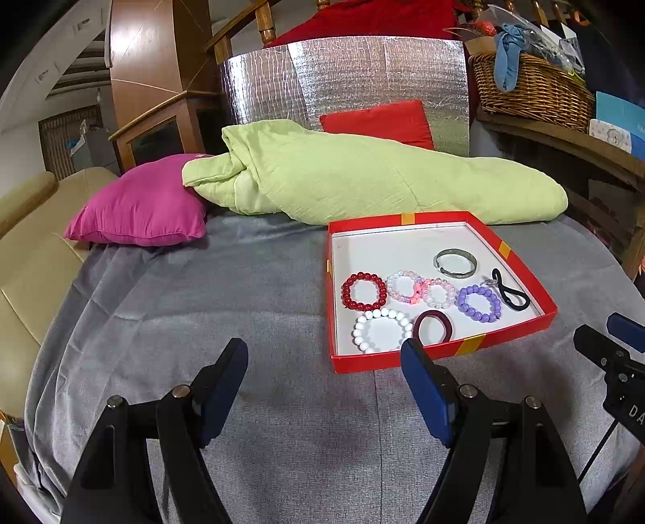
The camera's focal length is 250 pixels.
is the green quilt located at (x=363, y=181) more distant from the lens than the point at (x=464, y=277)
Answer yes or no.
yes
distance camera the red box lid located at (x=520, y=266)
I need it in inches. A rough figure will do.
10 in
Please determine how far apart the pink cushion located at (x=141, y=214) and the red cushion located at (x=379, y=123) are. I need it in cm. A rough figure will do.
83 cm
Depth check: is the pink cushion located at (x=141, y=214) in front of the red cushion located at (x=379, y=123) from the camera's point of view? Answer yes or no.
yes
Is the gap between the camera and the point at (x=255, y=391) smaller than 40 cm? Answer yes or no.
yes
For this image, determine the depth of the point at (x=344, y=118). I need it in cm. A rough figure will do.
80 cm
